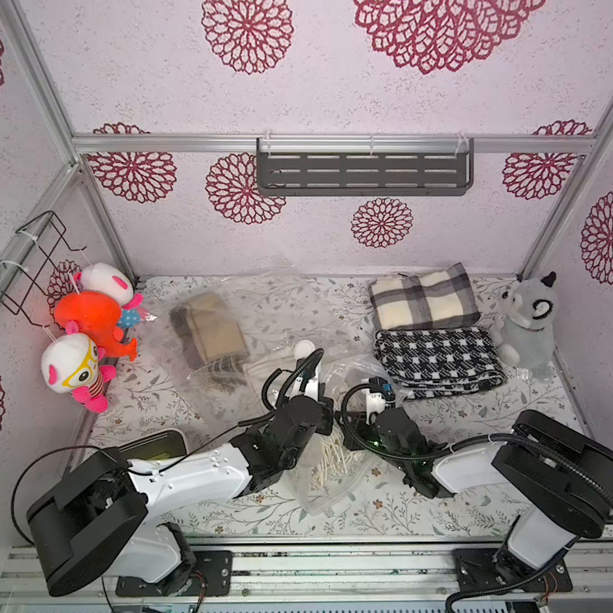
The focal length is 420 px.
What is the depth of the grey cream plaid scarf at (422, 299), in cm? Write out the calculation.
Physical size ~ 27.2 cm
Endpoints: (371, 307), (474, 291)
Apparent size = sqrt((474 - 371)**2 + (307 - 291)**2) = 104 px
Depth = focal length * physical size / apparent size = 420 * 27.2 / 104 = 109.8 cm
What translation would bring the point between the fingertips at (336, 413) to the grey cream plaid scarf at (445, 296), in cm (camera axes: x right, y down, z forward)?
30.0, -26.1, 19.9
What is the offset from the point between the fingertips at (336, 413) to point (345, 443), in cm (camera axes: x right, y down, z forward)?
1.2, 3.7, -8.9
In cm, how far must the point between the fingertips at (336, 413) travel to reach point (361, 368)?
14.3
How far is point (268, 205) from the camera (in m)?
1.095
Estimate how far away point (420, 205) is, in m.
1.103
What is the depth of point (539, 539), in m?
0.582
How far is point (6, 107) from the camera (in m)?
0.765
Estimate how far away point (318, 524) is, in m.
0.809
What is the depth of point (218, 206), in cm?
109.7
